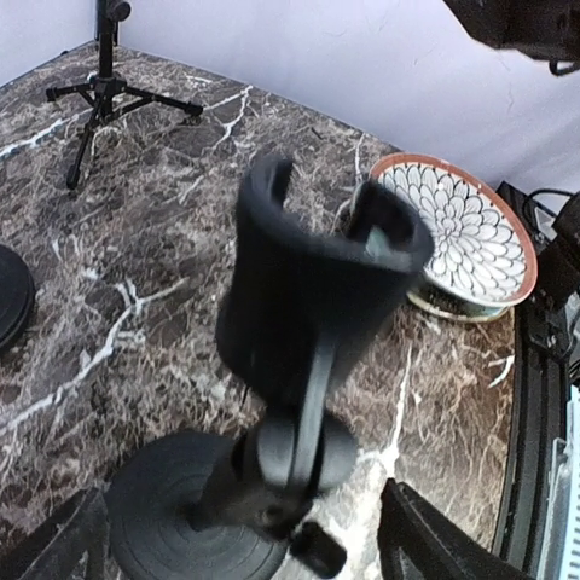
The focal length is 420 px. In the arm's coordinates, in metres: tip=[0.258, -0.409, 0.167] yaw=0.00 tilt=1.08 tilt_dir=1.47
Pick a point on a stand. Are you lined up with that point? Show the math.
Stand: at (103, 87)
Where the gripper would land if it went straight down: (244, 511)
Error right in the picture ≈ -0.122 m
Error up in the picture ≈ 0.384 m
Picture right, in the arm's axes = (cos(yaw), sin(yaw)) = (cos(0.00), sin(0.00)) = (1.000, 0.000)
Picture up, in the arm's axes = (-sin(yaw), cos(yaw)) = (0.000, 1.000)
Move = error right · picture right + error up · picture up = -0.122 · (1.000, 0.000) + 0.384 · (0.000, 1.000) = (-0.122, 0.384) m
New position = tip + move = (0.258, -0.409) + (-0.122, 0.384) = (0.136, -0.025) m
Length of the move = √((-0.122)² + 0.384²) = 0.403 m
Lined up (within 0.02 m)? 0.403 ≥ 0.02, so no
